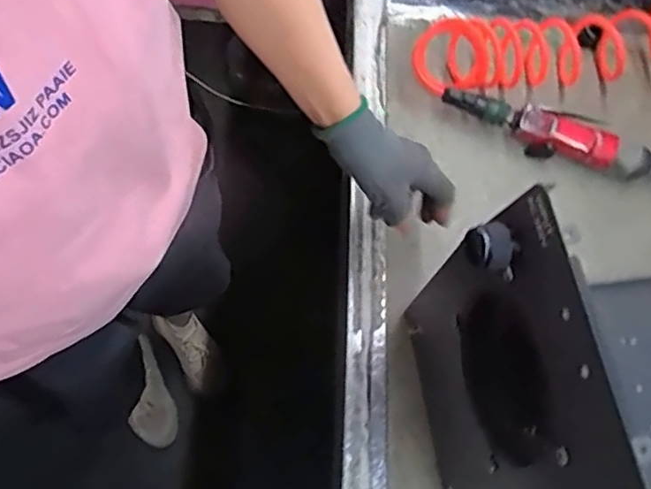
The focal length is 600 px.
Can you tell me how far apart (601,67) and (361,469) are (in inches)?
21.56

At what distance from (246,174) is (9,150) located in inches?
45.57

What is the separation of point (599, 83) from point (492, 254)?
1.642 ft

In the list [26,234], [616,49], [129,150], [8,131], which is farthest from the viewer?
[616,49]

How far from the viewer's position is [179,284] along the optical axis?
2.758 ft

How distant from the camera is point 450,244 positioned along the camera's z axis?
641 mm

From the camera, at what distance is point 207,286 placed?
91.2cm

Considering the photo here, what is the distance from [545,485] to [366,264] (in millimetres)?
301

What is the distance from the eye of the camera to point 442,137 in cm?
68.4

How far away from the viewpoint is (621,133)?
68.1 centimetres

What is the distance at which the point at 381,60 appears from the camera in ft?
2.361

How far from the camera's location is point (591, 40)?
750mm

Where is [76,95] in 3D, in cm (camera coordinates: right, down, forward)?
(-10.6, -6.4, 24.9)

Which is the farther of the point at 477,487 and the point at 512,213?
the point at 477,487

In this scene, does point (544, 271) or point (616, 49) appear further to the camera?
point (616, 49)

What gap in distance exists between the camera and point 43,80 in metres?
0.230

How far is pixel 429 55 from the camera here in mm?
726

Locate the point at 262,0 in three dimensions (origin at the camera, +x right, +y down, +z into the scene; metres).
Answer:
(-0.046, -0.178, 0.434)

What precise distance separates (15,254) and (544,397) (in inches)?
11.53

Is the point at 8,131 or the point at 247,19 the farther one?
the point at 247,19

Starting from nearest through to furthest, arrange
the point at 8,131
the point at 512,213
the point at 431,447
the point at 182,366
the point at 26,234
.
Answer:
1. the point at 8,131
2. the point at 26,234
3. the point at 512,213
4. the point at 431,447
5. the point at 182,366

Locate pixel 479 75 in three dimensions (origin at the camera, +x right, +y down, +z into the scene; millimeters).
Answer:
(182, -202, 730)

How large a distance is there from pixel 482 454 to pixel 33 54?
38.7 cm
